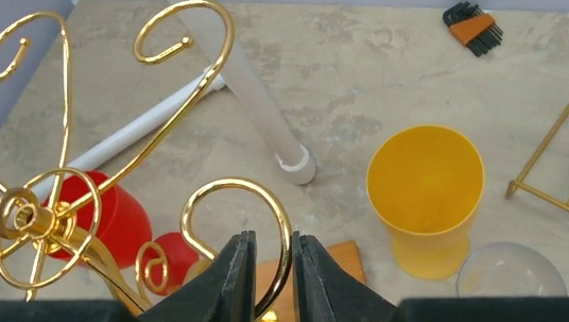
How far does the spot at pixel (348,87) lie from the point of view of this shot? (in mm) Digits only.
576

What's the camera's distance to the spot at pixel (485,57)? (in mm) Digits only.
539

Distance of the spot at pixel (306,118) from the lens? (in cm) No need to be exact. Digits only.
57

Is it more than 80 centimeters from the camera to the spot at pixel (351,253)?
no

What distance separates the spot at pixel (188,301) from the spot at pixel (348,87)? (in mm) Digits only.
515

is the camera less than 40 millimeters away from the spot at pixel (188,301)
no

